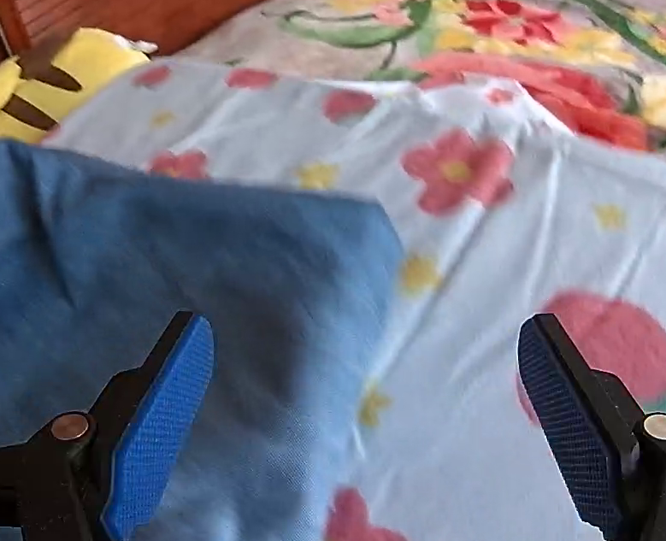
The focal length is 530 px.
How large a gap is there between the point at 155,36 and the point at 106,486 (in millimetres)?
1089

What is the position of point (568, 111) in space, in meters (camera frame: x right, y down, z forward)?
(0.383, -0.249, 0.787)

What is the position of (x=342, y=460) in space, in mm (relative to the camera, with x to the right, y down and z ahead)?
(4, 90, 245)

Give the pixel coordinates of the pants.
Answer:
(97,287)

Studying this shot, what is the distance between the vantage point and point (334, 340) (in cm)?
25.1

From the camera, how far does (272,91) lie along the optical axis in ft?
1.49

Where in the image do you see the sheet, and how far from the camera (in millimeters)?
[627,227], 312 millimeters

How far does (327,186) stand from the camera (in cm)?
37.1

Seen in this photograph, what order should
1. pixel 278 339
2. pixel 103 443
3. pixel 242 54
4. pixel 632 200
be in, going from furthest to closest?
pixel 242 54 → pixel 632 200 → pixel 278 339 → pixel 103 443

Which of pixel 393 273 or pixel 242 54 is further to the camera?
pixel 242 54

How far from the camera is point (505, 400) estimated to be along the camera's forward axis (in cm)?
26.0

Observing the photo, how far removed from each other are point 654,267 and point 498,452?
0.506 ft

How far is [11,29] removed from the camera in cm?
68.6

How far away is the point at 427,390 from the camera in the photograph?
0.887 feet

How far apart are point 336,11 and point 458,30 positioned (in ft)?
0.86

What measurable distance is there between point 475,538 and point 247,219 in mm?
195

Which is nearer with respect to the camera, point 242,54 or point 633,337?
point 633,337

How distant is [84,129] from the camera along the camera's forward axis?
445mm

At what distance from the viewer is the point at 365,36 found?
3.154 ft
